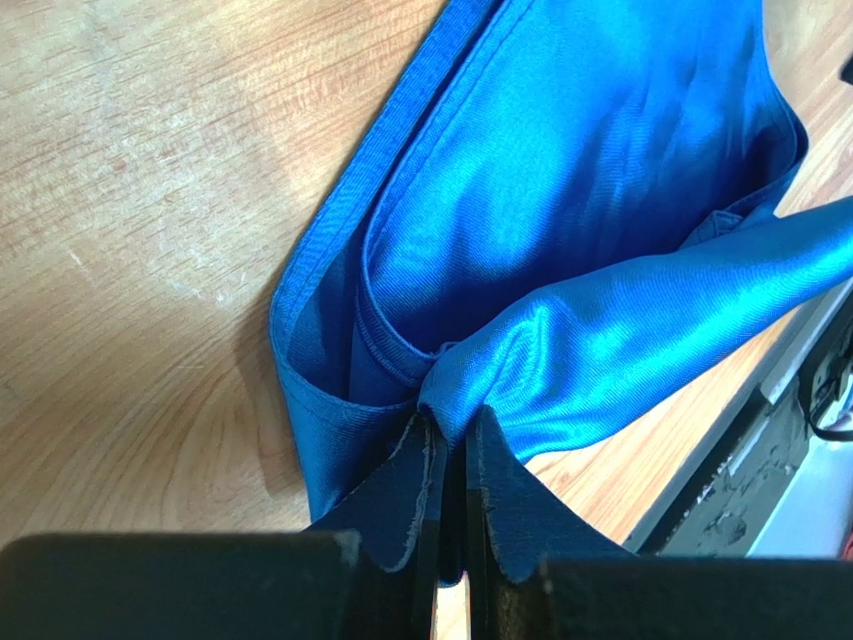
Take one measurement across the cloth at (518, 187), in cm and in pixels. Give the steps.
Physical size: about 11.1 cm
Endpoints: (423, 42), (658, 402)
Size in the image = sqrt((658 - 423)^2 + (402 - 42)^2) = 430 px
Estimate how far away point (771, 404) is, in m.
0.39
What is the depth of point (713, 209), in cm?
24.1
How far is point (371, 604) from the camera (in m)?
0.04
